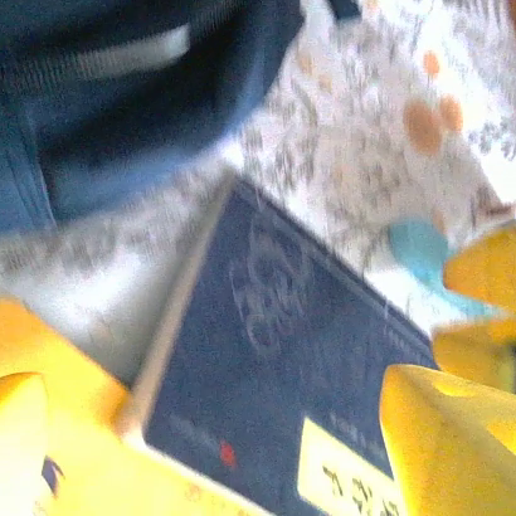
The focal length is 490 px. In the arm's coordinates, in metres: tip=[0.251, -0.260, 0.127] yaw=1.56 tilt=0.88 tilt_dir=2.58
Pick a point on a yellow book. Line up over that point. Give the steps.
Yellow book: pixel (93, 475)
Going straight down, the gripper lands at: (75, 374)
Offset right in the picture ≈ 0.010 m
Offset up in the picture ≈ -0.033 m
Picture right, in the arm's axes = (cos(yaw), sin(yaw)) = (cos(1.56), sin(1.56)) = (0.011, 1.000)
Picture up, in the arm's axes = (-sin(yaw), cos(yaw)) = (-1.000, 0.011)
Move = offset right · picture right + offset up · picture up = 0.010 · (0.011, 1.000) + (-0.033) · (-1.000, 0.011) = (0.033, 0.010) m
Goal = tip + move = (0.251, -0.260) + (0.033, 0.010) = (0.284, -0.250) m
Length of the move = √(0.033² + 0.010²) = 0.034 m
Lined up before the move (within 0.02 m)? 0.034 ≥ 0.02, so no
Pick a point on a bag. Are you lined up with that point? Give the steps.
Bag: pixel (9, 72)
Going straight down, the gripper lands at: (75, 374)
Offset right in the picture ≈ -0.037 m
Offset up in the picture ≈ 0.080 m
Picture right, in the arm's axes = (cos(yaw), sin(yaw)) = (cos(1.56), sin(1.56)) = (0.011, 1.000)
Picture up, in the arm's axes = (-sin(yaw), cos(yaw)) = (-1.000, 0.011)
Move = offset right · picture right + offset up · picture up = -0.037 · (0.011, 1.000) + 0.080 · (-1.000, 0.011) = (-0.080, -0.036) m
Goal = tip + move = (0.251, -0.260) + (-0.080, -0.036) = (0.171, -0.296) m
Length of the move = √((-0.080)² + (-0.036)²) = 0.088 m
Lined up (within 0.02 m)? 0.088 ≥ 0.02, so no
